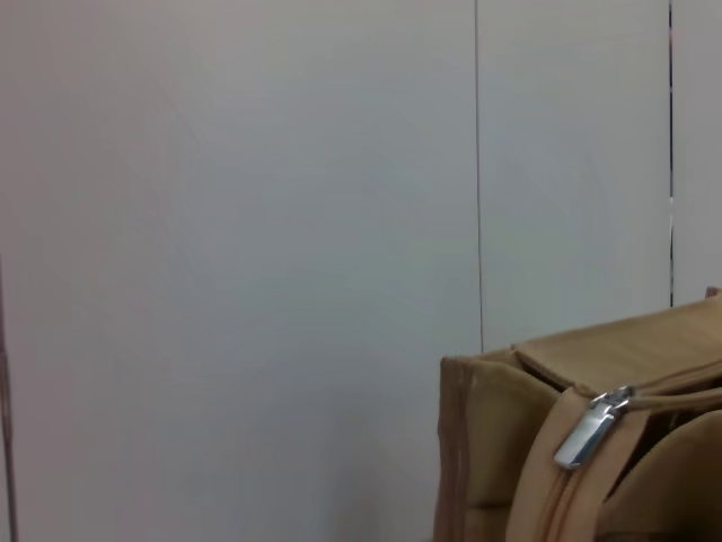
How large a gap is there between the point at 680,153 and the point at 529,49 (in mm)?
305

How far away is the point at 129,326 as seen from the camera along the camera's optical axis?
0.401 metres

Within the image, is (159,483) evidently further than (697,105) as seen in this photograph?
No

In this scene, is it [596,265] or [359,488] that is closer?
[359,488]

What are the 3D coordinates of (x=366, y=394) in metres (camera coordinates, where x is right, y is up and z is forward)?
(0.009, -0.091, 0.516)

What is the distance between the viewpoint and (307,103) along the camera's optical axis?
1.547ft

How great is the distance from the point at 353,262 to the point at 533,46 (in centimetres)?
28.6

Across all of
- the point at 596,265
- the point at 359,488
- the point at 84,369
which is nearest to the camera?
the point at 84,369

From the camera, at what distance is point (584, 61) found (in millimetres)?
684

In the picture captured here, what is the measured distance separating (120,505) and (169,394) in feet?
0.221

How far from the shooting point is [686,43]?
78.8cm

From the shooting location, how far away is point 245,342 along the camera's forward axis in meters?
0.447

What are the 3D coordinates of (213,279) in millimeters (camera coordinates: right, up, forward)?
(-88, -3, 432)

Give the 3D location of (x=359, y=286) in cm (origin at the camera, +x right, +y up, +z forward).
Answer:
(0.4, -0.9, 50.5)

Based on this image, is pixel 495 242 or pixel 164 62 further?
pixel 495 242

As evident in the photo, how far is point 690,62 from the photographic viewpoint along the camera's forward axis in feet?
2.593

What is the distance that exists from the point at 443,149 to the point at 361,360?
18.5 centimetres

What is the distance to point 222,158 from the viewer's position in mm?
435

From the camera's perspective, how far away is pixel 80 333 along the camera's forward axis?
0.383 meters

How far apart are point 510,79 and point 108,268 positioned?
0.390 m

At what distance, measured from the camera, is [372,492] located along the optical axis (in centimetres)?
52.6

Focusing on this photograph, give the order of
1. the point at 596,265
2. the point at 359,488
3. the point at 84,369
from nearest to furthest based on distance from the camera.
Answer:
1. the point at 84,369
2. the point at 359,488
3. the point at 596,265

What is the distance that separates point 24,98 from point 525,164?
422mm
